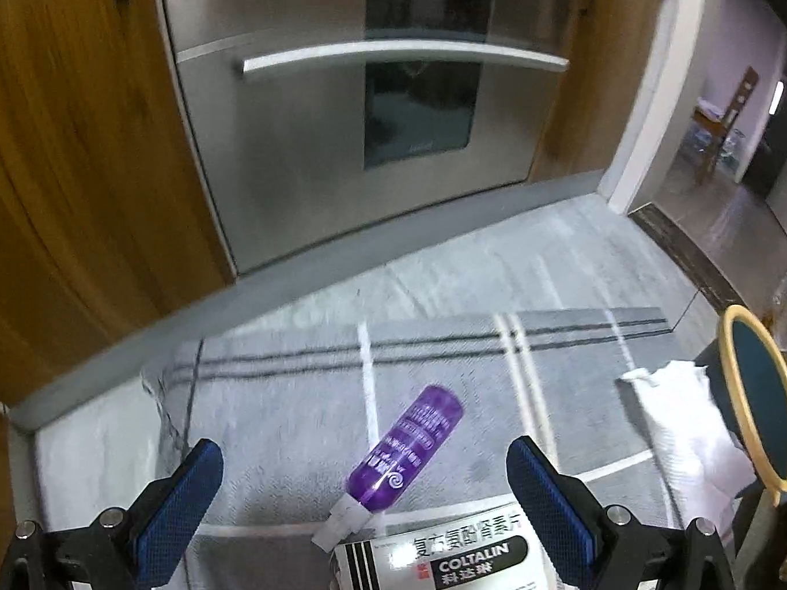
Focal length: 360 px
For the purple bottle, the width is 3.2 centimetres.
Seen from the camera, of the grey striped mat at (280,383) and the white COLTALIN medicine box the further one is the grey striped mat.
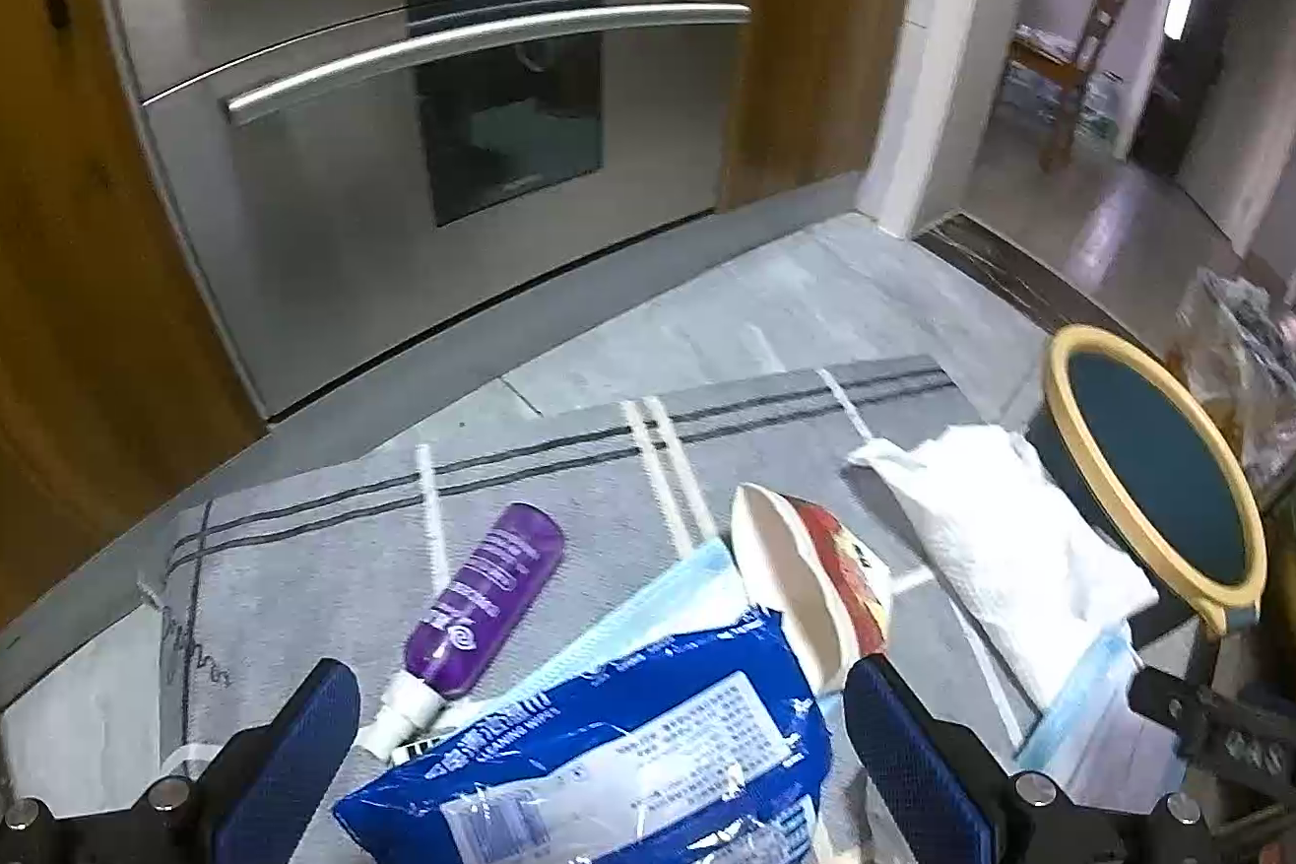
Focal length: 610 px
For the purple tube, the width is 3.6 centimetres.
Seen from the camera, of the purple tube and the grey striped mat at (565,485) the further one is the grey striped mat.
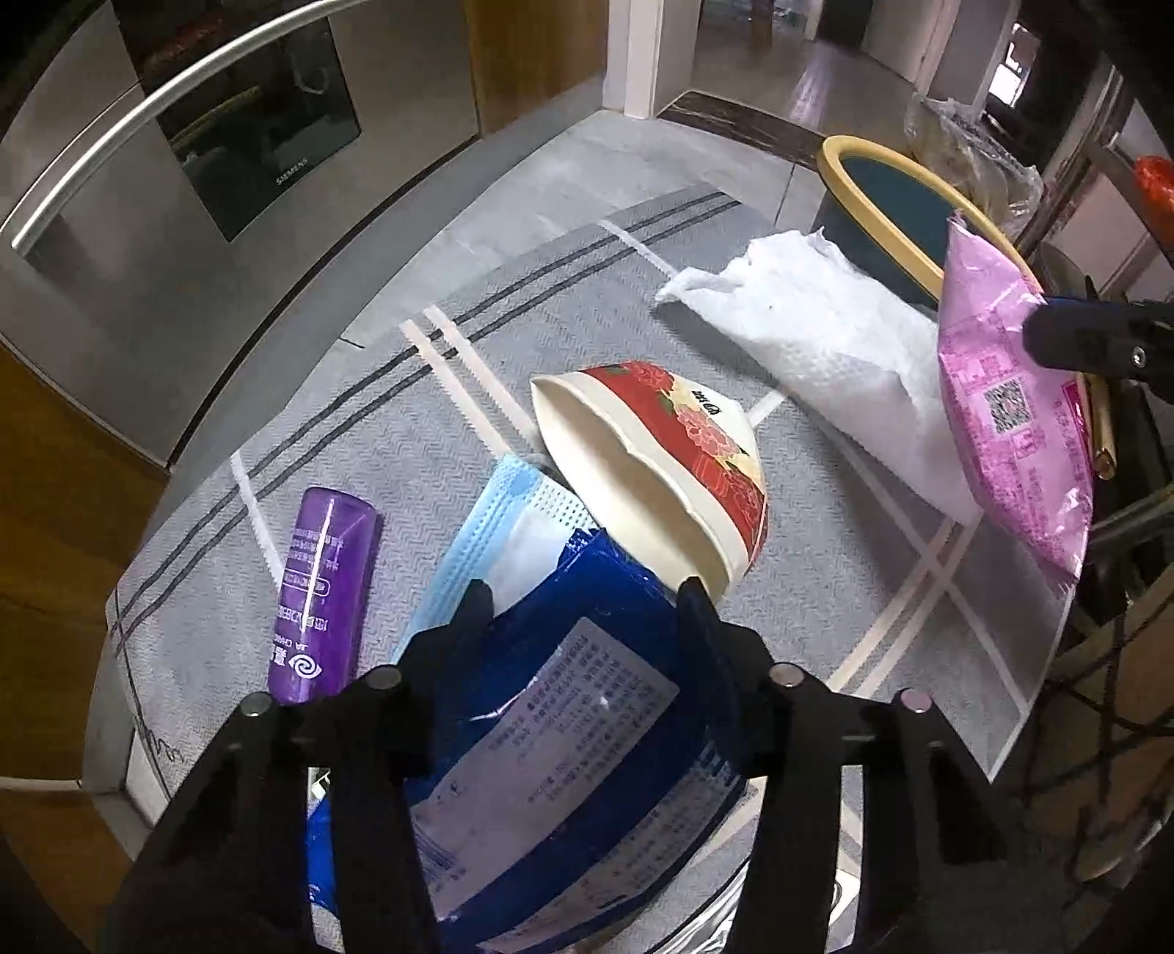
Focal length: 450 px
For the red floral paper cup, the width is 8.4 centimetres.
Seen from the camera, of the blue foil packet and the purple cylindrical bottle the further one is the purple cylindrical bottle.
